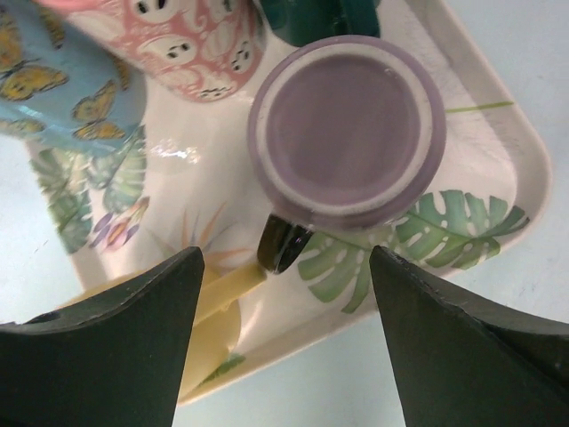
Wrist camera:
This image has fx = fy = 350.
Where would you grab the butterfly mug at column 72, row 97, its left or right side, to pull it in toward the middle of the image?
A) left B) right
B
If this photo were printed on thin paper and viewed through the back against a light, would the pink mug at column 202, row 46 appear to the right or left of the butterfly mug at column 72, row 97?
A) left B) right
A
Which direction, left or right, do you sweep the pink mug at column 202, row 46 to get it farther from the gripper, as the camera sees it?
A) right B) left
B
